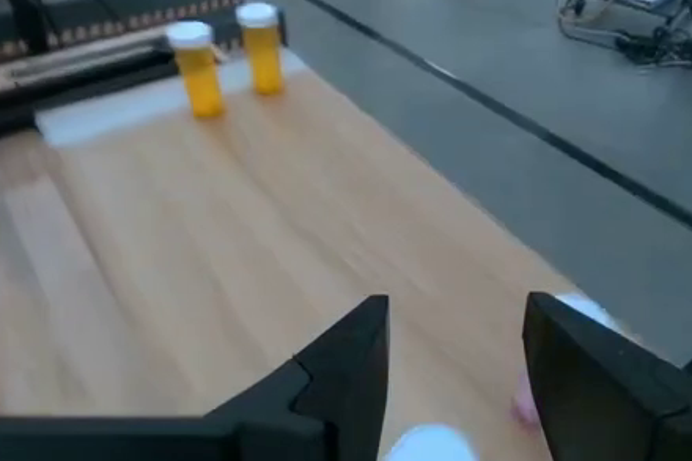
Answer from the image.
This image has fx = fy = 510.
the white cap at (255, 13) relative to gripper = Left by 11.9 cm, up by 7.3 cm, forward by 28.2 cm.
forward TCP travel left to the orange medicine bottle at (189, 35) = 24.7 cm.
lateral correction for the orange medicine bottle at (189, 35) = Left.
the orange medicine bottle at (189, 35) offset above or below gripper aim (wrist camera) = Up by 5.8 cm.
